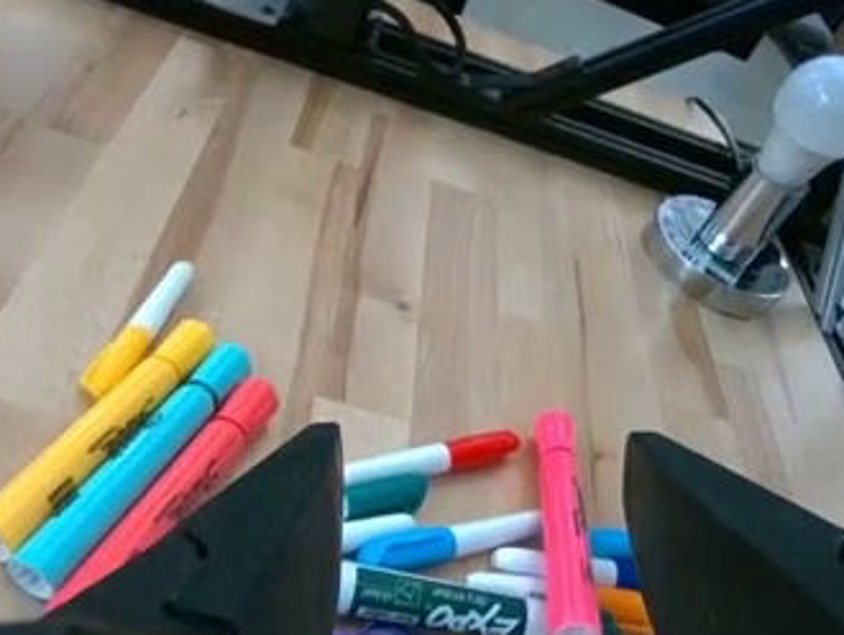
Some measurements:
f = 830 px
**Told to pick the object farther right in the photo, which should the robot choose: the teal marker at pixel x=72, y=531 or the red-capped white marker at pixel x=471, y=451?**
The red-capped white marker

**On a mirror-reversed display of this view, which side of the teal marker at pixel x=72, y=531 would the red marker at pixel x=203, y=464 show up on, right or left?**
Left

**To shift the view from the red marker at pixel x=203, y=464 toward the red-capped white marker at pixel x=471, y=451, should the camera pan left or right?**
Right

